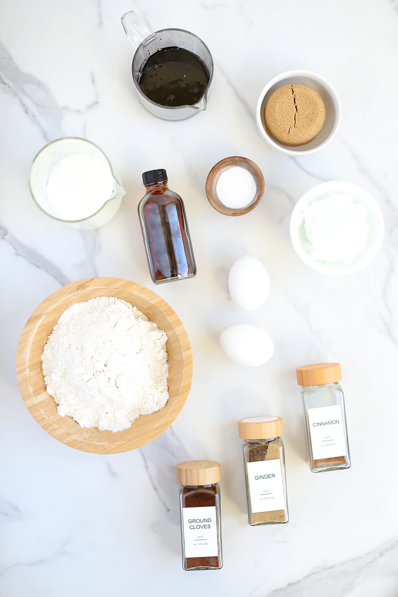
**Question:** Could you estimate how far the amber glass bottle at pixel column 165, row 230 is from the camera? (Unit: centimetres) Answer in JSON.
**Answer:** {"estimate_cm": 54.9}

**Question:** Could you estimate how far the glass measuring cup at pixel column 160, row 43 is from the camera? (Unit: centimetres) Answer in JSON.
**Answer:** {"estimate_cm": 55.7}

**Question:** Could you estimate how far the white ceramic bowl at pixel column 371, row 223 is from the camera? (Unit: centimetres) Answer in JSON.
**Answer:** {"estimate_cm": 55.8}

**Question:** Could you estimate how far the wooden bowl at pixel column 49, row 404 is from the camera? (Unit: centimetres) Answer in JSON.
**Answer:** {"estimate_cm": 53.7}

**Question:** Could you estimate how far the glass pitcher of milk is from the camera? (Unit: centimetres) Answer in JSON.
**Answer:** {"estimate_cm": 53.5}

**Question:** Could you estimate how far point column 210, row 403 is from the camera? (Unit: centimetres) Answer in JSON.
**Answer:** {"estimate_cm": 60.1}

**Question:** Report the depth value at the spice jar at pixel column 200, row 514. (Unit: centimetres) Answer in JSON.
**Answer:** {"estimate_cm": 55.0}

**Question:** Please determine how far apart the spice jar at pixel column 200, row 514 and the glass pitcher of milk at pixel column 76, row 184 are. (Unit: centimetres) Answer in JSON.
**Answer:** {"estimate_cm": 35.3}

